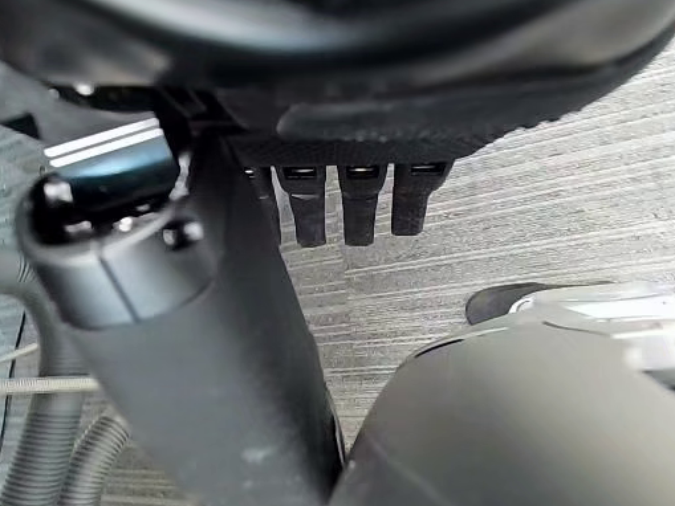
Which is farther from the spot the photo was taken from, the spot at pixel (613, 445) or the spot at pixel (295, 411)? Answer: the spot at pixel (613, 445)
From where this photo was taken, how far away is the spot at pixel (24, 171)? Roughly is fine. Answer: 838 millimeters
Tell which is farther away: the spot at pixel (263, 311) or the spot at pixel (600, 139). Answer: the spot at pixel (600, 139)
What is the true 3D distance from the spot at pixel (667, 392) to the spot at pixel (263, 311)? Roughly is fine. Answer: 131 millimeters
